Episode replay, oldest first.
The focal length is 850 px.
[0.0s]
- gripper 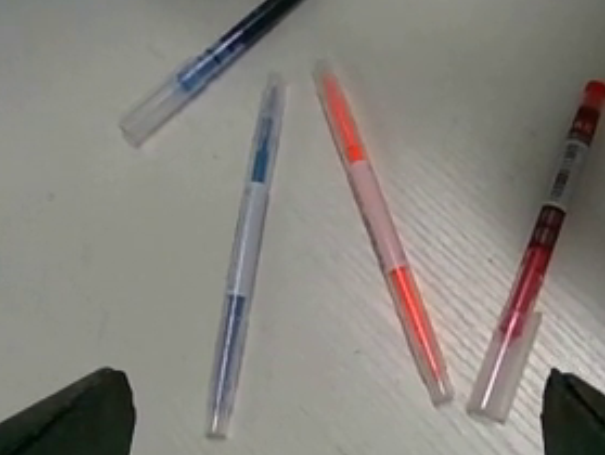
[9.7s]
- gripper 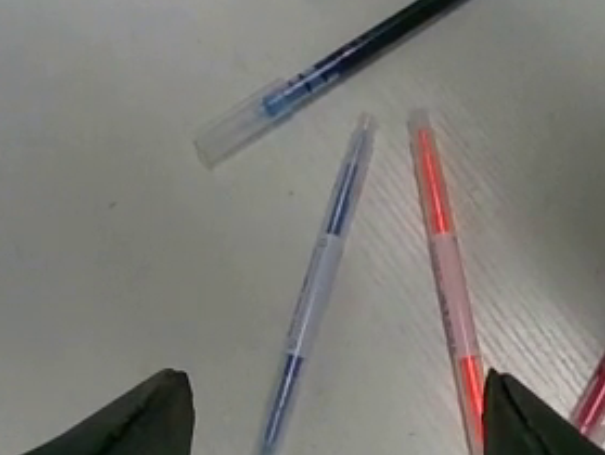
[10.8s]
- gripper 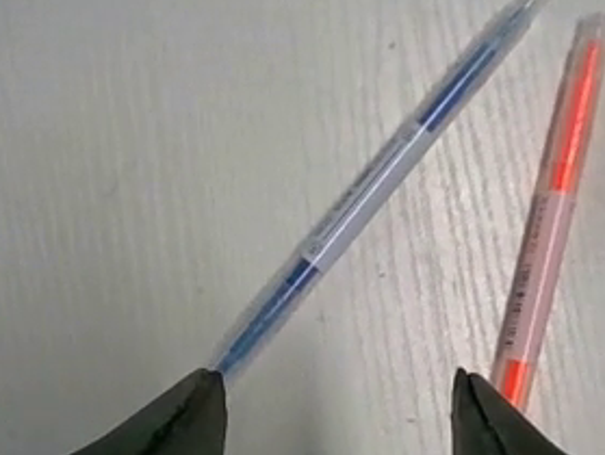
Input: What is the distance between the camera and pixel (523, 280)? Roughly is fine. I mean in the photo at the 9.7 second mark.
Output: Pixel (523, 280) sits about 315 millimetres away.
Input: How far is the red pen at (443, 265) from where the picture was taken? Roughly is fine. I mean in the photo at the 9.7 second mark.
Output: Roughly 314 millimetres.
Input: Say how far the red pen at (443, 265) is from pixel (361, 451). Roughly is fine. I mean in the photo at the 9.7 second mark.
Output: Somewhere around 75 millimetres.
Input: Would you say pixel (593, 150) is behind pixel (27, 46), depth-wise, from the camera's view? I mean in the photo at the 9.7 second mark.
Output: No.
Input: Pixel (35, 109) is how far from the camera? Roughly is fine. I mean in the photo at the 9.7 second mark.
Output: The camera is 367 millimetres from pixel (35, 109).
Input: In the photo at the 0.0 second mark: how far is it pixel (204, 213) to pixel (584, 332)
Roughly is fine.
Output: roughly 158 millimetres
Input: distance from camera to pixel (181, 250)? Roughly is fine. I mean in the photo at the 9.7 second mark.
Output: It's 338 millimetres away.
